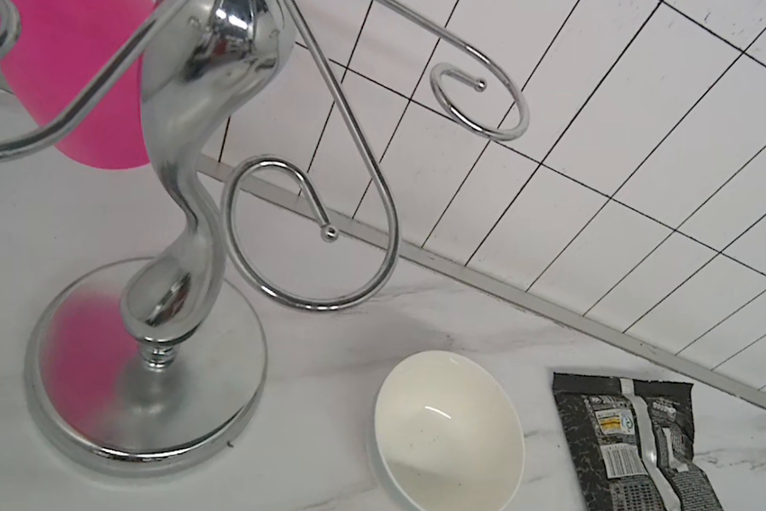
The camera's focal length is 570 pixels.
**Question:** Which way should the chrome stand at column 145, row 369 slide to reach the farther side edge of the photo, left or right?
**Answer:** right

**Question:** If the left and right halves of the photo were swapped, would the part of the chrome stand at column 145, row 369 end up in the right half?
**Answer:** yes

